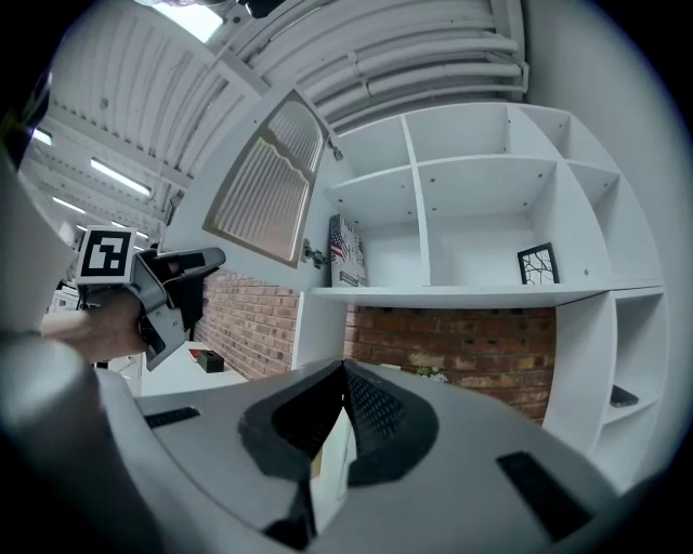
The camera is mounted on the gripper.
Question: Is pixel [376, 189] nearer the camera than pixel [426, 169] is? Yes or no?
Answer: no

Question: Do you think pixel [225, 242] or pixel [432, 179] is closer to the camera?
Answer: pixel [225, 242]

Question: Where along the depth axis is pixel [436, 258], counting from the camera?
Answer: approximately 49.0 centimeters

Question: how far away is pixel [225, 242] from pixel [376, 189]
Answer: approximately 40.2 centimeters

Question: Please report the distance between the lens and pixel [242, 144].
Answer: approximately 23.6 centimeters

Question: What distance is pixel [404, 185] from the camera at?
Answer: approximately 40.3 centimeters

